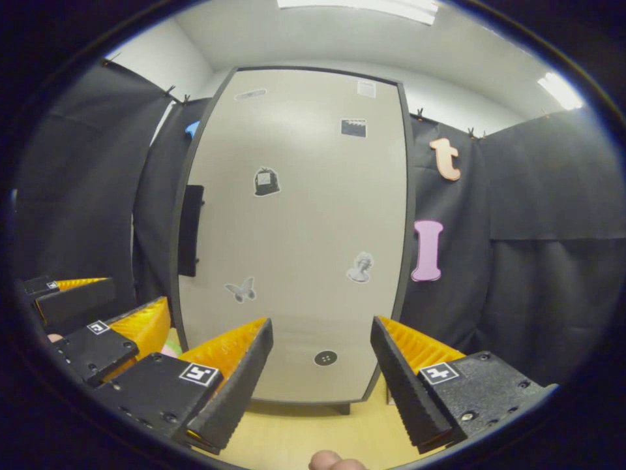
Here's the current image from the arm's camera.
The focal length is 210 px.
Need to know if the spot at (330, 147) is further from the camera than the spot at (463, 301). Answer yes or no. No.
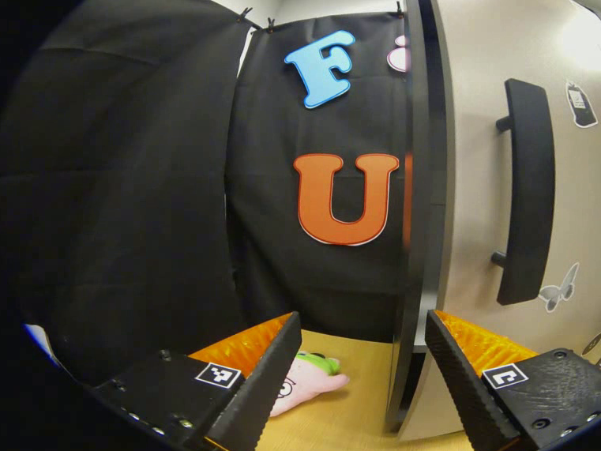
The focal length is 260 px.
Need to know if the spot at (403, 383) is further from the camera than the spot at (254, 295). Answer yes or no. No.
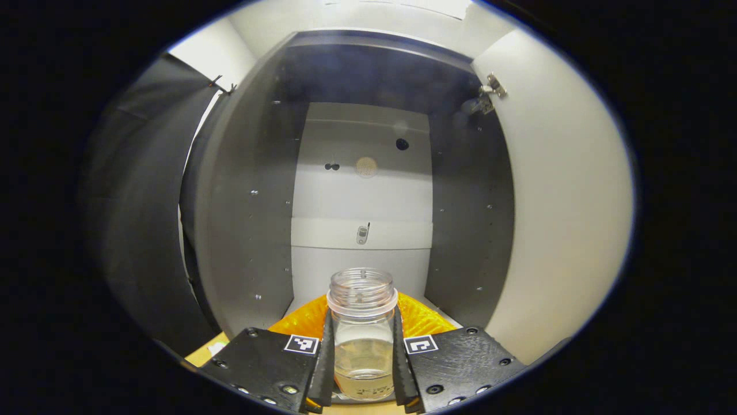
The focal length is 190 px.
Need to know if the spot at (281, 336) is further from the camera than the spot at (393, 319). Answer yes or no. No.
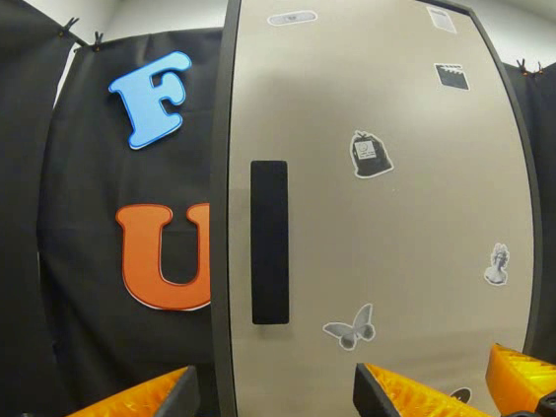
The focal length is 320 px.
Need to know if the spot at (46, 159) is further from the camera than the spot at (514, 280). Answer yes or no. Yes.
